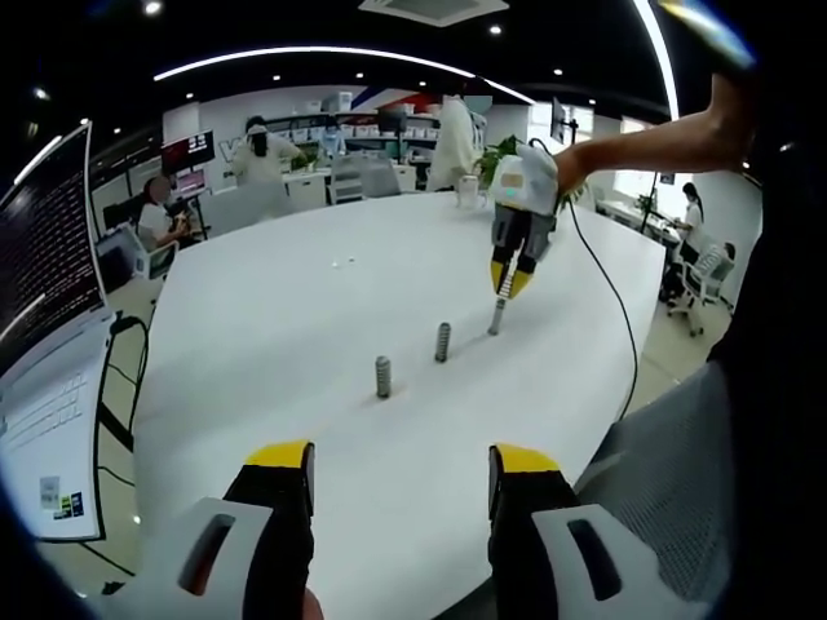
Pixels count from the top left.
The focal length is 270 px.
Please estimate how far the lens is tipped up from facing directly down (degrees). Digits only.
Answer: 56
